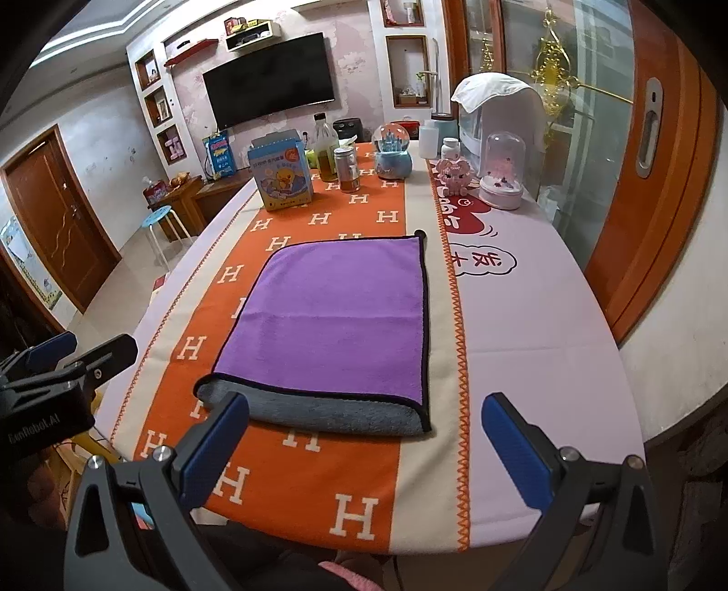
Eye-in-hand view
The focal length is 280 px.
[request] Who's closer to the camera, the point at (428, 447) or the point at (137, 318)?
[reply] The point at (428, 447) is nearer the lens.
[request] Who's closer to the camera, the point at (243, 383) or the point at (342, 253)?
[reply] The point at (243, 383) is nearer the lens.
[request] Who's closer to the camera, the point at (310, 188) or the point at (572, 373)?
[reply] The point at (572, 373) is nearer the lens.
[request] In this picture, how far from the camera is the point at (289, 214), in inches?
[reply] 25 inches or so.
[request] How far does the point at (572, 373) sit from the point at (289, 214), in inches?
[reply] Approximately 26 inches.
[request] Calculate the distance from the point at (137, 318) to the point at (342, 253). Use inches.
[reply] I'd say 83 inches.
